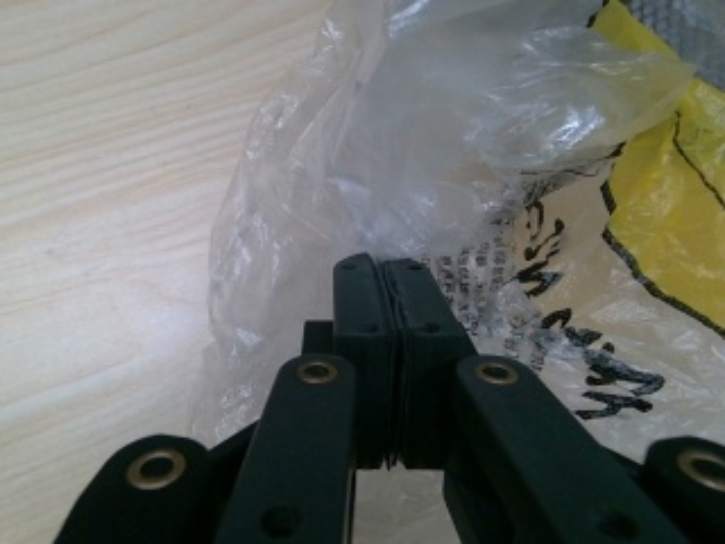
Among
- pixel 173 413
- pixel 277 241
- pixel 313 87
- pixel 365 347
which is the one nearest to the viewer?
pixel 365 347

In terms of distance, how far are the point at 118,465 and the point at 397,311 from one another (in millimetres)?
51

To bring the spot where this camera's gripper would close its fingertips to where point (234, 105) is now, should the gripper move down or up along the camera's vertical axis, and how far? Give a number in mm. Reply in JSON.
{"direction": "up", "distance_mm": 70}

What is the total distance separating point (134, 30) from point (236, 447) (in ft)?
0.64

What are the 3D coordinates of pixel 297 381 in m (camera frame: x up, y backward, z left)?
(-0.016, -0.071, 0.009)

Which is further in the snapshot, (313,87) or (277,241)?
(313,87)

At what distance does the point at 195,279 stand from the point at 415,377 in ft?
0.29

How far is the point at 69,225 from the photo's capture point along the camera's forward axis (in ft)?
0.51

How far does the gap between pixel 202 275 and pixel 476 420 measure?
10.4 cm

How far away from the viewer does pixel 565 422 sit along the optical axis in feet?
0.21

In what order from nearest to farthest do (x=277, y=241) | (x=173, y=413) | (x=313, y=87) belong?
(x=173, y=413)
(x=277, y=241)
(x=313, y=87)

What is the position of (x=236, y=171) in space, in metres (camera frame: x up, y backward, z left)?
(0.035, -0.167, 0.043)

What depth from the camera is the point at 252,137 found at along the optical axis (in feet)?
0.57

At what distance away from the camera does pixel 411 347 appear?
82 millimetres

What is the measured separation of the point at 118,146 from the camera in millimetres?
169

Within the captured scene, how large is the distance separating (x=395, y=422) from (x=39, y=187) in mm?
147

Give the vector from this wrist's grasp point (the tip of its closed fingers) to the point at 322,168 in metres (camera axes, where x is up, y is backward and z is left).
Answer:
(0.041, -0.046, 0.016)

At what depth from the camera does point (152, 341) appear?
0.457 feet

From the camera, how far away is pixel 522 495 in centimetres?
5.4

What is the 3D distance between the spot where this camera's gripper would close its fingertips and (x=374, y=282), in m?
0.01

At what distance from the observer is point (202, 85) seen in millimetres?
184

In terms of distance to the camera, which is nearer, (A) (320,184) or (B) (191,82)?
(A) (320,184)

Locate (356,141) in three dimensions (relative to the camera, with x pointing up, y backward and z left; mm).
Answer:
(43, -161, 2)

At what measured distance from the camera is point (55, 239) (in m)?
0.15

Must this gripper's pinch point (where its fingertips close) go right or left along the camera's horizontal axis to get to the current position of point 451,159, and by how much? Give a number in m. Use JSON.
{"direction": "right", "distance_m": 0.026}

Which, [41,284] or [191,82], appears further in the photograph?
[191,82]

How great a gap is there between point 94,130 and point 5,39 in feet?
0.22
